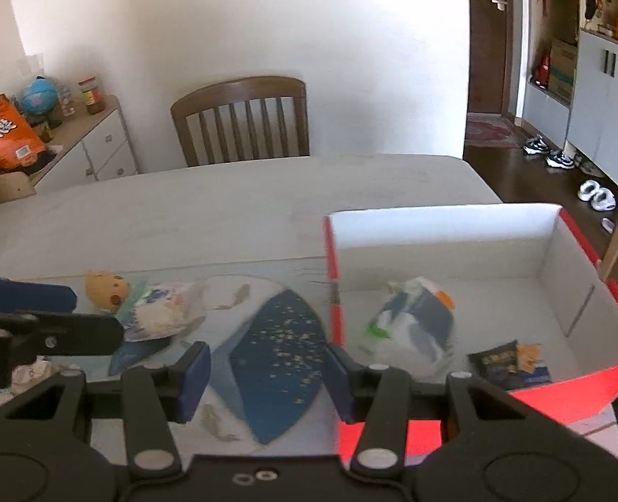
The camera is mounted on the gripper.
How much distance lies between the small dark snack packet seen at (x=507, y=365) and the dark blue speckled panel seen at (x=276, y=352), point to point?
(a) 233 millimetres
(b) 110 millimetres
a
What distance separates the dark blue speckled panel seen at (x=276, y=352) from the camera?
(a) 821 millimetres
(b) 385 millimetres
b
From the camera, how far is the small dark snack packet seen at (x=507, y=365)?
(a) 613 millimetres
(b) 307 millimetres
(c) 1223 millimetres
b
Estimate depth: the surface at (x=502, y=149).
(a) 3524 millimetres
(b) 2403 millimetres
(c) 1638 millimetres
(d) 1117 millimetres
b
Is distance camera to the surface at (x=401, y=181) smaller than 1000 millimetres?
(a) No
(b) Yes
b
